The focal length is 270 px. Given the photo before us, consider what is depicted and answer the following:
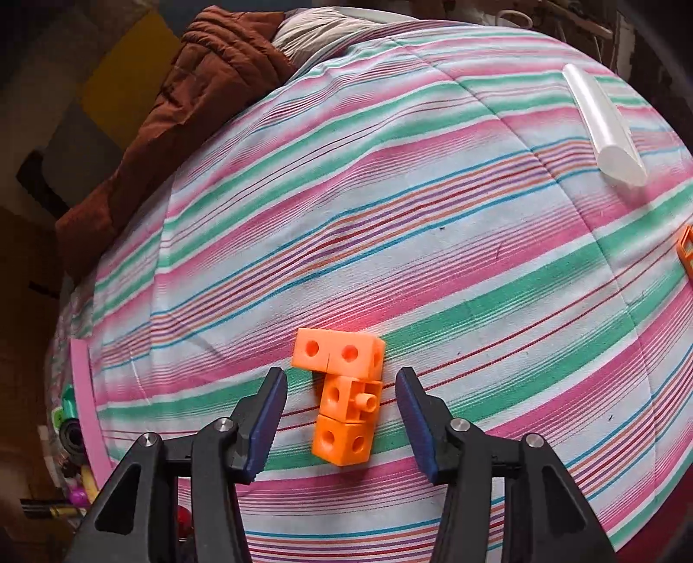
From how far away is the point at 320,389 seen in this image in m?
0.14

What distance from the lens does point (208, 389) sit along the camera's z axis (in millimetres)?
161

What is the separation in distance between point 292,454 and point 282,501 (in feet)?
0.11

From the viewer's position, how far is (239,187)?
20.7 cm

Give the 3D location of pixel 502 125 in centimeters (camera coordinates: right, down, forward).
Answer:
(12.2, -13.4, 14.0)

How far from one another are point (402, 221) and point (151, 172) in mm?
328

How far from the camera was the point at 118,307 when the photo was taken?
0.24 metres

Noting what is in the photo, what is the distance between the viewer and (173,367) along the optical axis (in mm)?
177

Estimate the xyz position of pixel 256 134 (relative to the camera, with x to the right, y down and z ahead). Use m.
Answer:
(-0.085, -0.169, 0.219)

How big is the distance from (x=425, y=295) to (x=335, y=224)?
0.07 meters

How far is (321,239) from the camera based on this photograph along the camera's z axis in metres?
0.16

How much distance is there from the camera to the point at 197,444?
62mm

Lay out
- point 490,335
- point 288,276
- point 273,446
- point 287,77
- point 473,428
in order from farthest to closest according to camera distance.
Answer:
point 287,77 > point 288,276 > point 273,446 > point 490,335 > point 473,428

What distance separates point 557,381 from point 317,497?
0.456 ft

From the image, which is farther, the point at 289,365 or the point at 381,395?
the point at 289,365

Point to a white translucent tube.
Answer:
(604, 126)

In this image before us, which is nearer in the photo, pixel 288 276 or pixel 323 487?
pixel 323 487

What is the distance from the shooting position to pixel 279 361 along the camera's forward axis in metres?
0.15
